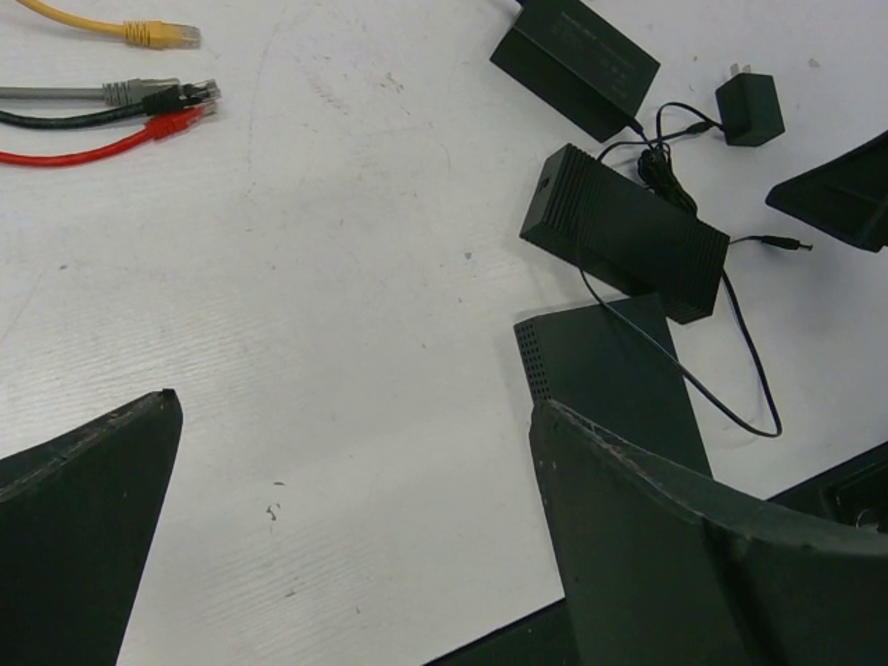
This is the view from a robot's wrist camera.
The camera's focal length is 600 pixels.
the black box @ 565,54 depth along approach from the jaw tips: 321 mm.
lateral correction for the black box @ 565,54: Right.
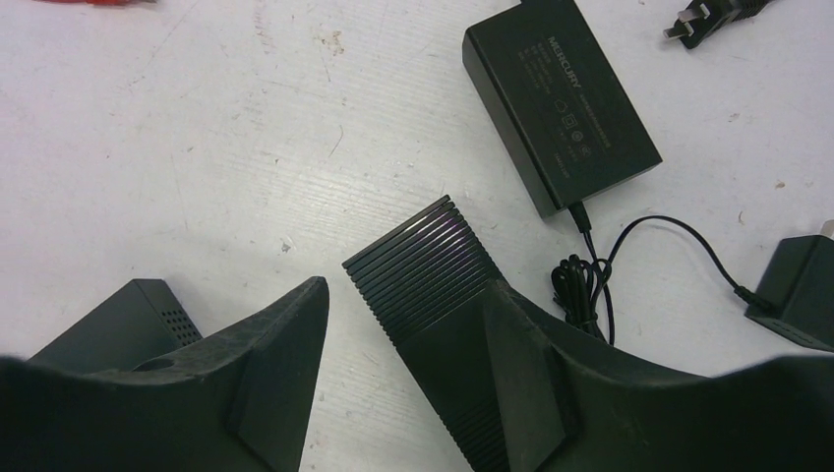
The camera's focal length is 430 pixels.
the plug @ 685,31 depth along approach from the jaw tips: 159 mm.
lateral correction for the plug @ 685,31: Right.
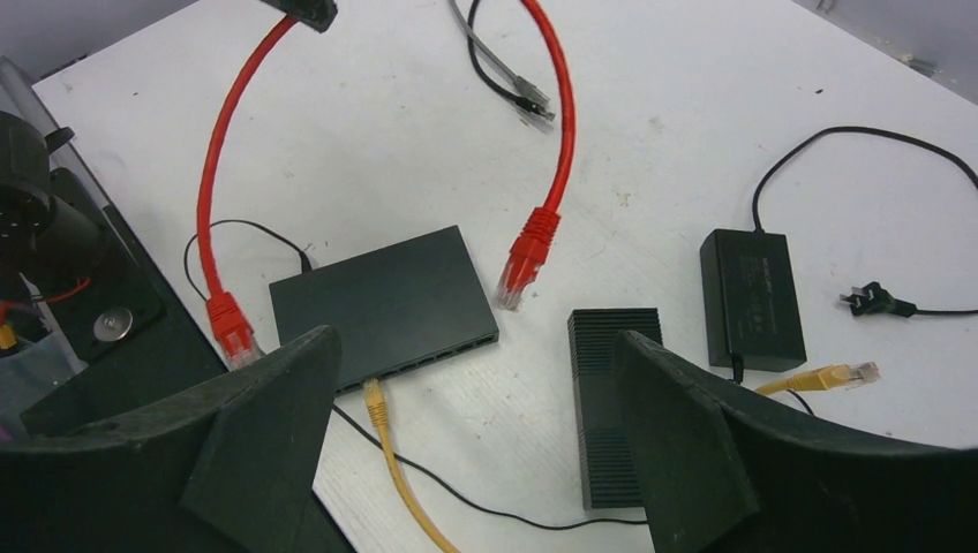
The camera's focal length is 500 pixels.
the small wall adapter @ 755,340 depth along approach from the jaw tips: 113 mm.
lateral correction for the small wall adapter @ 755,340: Right.
